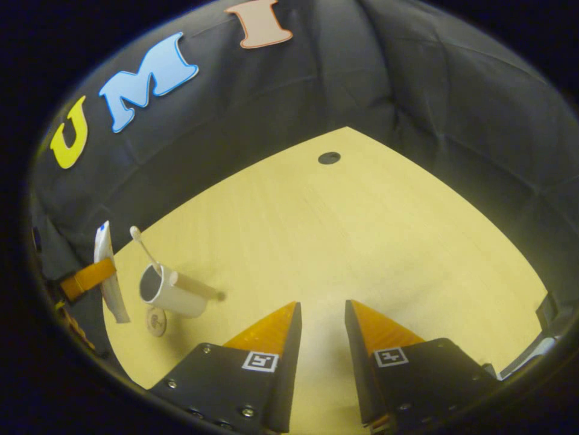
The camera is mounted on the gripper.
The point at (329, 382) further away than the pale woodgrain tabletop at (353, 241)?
No

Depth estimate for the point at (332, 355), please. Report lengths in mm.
194mm

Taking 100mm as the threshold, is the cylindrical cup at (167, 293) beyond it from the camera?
Yes

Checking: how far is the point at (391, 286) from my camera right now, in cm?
22.8cm

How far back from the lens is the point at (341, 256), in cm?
29.0cm

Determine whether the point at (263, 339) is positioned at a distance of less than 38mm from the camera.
No

